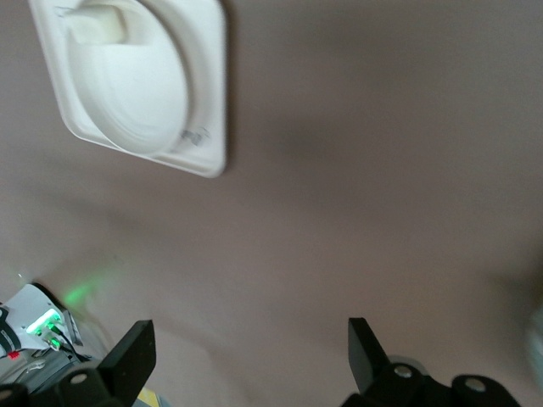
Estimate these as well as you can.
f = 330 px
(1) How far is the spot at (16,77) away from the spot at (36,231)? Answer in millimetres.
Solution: 397 mm
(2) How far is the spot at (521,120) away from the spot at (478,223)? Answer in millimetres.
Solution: 104 mm
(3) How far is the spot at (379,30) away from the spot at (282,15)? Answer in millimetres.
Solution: 97 mm
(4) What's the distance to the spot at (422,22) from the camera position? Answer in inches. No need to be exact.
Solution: 11 in
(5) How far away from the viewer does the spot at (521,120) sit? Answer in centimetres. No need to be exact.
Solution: 27 cm
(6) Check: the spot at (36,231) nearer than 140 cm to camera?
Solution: yes
